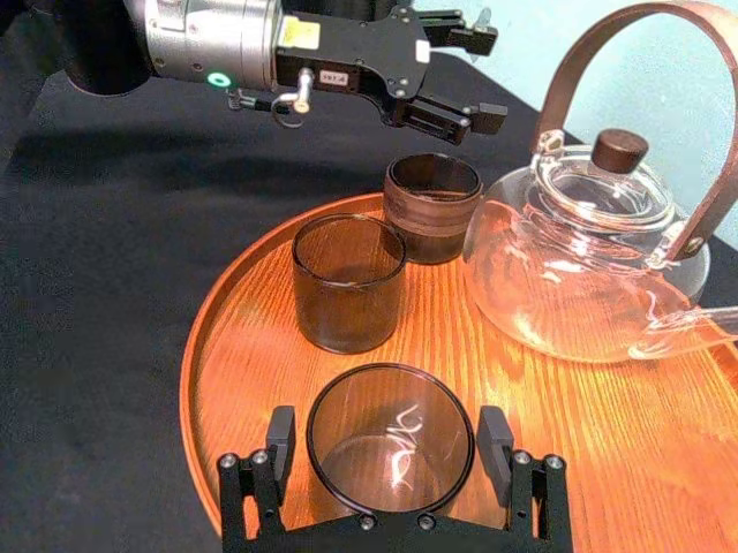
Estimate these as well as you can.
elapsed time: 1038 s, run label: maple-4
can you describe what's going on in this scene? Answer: a round wooden tray sits on a dark surface, holding a clear glass teapot and three smoky cups, one of them with a brown band. the near gripper has its fingers on either side of the closest cup. another robot arm with a black gripper reaches in from the top left.
How far is it from pixel (151, 369) over to pixel (601, 158) in cm? Leave out the unit. Answer: 28.3
With pixel (151, 369) as zero, what's the depth of the banded dark cup at (432, 207) in cm? Leave out the unit. Answer: 4.3
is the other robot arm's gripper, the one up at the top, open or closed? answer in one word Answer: open
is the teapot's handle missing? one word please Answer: no
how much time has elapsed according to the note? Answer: the elapsed time is 1038 s.
camera to pixel (601, 158) distance pls
Answer in cm. Leave out the unit. Answer: 25.0
What is the Euclidean distance between the round wooden tray at (232, 347) and pixel (718, 364) in cm? Leave out the unit. Answer: 30.3
